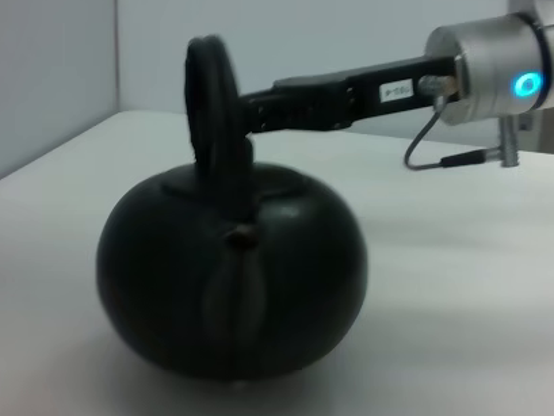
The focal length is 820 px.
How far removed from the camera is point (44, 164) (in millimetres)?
721

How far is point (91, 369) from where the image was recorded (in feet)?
1.40

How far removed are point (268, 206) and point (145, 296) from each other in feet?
0.22

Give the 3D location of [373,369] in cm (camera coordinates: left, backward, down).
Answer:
(-5.0, -44.1, 8.4)

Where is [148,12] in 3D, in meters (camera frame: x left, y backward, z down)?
(0.135, -0.852, -0.205)

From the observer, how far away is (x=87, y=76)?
811 mm

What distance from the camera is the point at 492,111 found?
46.4 centimetres

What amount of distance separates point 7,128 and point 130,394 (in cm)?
35.3

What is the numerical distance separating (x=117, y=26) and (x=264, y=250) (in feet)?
1.87

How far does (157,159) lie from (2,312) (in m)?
0.29

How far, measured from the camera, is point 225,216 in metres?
0.36

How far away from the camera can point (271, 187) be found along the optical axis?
1.232 feet

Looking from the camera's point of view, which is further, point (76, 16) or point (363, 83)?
point (76, 16)

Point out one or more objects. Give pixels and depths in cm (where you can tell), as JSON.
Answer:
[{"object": "teapot", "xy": [229, 283], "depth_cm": 35.3}, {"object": "handle", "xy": [209, 100]}]

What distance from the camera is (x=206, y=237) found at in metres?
0.36

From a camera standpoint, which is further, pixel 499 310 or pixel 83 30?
pixel 83 30

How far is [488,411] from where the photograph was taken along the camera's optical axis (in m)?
0.41

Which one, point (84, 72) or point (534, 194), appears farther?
point (84, 72)
